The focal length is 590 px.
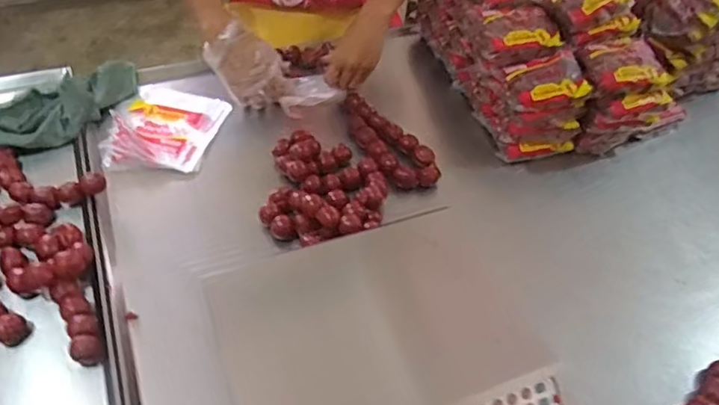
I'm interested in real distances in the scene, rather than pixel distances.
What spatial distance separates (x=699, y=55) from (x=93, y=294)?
1.129 metres

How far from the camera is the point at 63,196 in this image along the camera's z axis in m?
0.870

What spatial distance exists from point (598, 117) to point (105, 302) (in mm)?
824

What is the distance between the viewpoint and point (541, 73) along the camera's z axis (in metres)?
1.022

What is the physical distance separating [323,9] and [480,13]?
0.363m

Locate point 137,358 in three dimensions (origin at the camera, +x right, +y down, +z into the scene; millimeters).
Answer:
(-281, 197, 748)

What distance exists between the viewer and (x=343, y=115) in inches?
40.04

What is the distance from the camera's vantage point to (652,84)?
0.952 meters

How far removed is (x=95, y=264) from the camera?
826mm

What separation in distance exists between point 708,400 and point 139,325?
74.9 centimetres

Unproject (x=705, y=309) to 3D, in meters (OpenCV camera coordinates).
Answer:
(0.513, 0.159, 0.877)

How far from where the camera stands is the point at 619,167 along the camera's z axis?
1.072 metres

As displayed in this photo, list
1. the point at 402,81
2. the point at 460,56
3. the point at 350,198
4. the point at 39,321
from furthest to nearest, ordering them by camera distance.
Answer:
the point at 402,81 → the point at 460,56 → the point at 350,198 → the point at 39,321

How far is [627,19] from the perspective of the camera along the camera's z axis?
3.167 ft

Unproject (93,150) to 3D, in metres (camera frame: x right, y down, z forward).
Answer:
(-0.429, -0.084, 0.955)

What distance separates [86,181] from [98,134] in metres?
0.112

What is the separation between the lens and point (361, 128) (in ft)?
3.310

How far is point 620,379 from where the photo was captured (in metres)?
1.021

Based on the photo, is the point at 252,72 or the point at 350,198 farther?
the point at 252,72

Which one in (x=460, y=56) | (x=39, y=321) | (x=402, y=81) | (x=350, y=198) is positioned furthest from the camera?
(x=402, y=81)

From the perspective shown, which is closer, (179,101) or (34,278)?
(34,278)

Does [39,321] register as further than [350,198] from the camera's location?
No

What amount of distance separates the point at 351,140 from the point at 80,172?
0.438m
